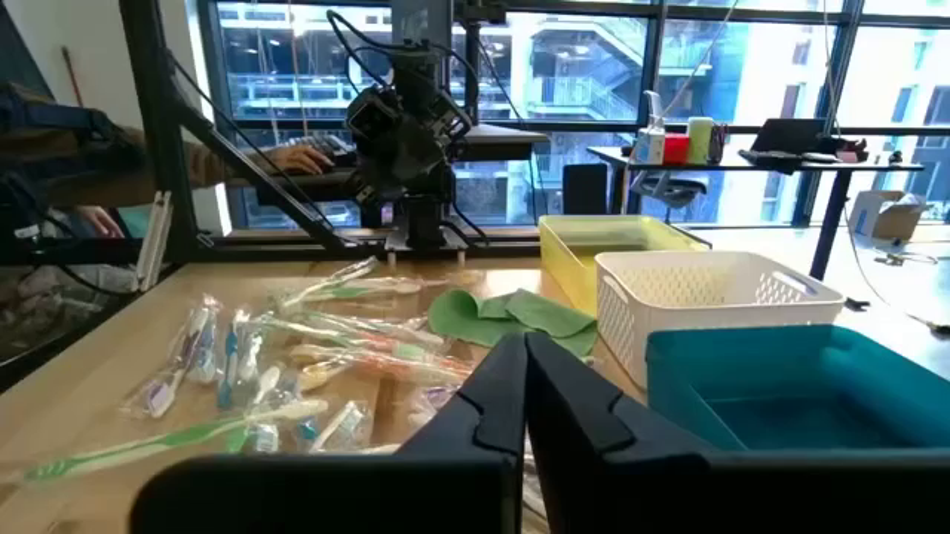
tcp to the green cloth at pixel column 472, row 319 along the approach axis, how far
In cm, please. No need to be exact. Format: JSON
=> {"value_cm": 39}
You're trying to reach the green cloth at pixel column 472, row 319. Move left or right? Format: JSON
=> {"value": "left"}
